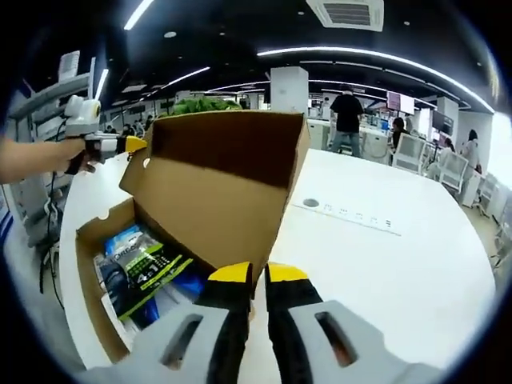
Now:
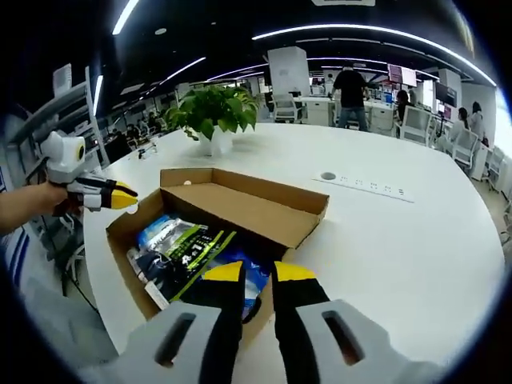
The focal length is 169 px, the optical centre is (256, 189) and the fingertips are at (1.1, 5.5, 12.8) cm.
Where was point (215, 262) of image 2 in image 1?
[170, 286]
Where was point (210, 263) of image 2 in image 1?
[164, 287]
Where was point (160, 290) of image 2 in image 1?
[113, 305]
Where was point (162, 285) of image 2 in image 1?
[115, 299]
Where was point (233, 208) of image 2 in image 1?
[197, 231]
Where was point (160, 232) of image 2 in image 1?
[127, 243]
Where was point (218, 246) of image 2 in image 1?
[172, 271]
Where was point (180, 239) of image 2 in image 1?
[141, 255]
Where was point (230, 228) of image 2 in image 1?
[187, 254]
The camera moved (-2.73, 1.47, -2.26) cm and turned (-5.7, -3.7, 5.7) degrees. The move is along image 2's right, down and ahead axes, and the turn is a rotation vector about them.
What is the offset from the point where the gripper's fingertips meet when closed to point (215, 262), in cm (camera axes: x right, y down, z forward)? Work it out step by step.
In image 1: (170, 286)
Lens distortion: too large to triangulate
Depth ≈ 17.6 cm
Right of the camera ≈ -4.7 cm
Down from the camera ≈ 8.3 cm
Offset = (right, down, depth) - fingertips = (-4.7, 8.3, 17.6) - (1.1, 5.5, 12.8) = (-5.8, 2.8, 4.8) cm
Would the fingertips close on that exact spot? no
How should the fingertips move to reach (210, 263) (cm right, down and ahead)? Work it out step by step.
In image 1: (164, 287)
Lens distortion: too large to triangulate
Depth ≈ 17.2 cm
Right of the camera ≈ -5.2 cm
Down from the camera ≈ 8.4 cm
Offset = (right, down, depth) - fingertips = (-5.2, 8.4, 17.2) - (1.1, 5.5, 12.8) = (-6.3, 2.9, 4.4) cm
Would the fingertips close on that exact spot? no
